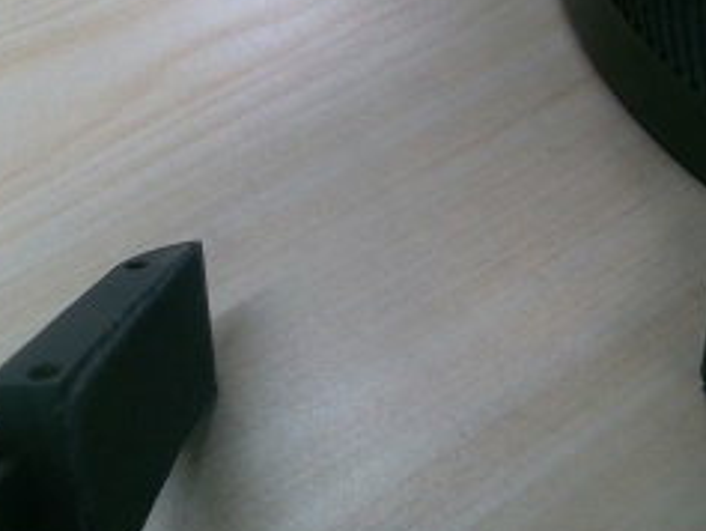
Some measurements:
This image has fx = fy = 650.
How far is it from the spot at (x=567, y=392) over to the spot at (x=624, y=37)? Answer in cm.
8.1cm
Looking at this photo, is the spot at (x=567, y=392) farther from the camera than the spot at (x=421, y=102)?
no
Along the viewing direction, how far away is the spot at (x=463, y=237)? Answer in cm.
14.0cm
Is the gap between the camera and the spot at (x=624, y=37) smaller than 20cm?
yes
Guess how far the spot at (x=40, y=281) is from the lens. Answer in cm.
14.0cm
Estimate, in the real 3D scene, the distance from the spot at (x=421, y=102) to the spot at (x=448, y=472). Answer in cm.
8.6cm
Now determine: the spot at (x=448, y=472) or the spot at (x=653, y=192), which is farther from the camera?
the spot at (x=653, y=192)
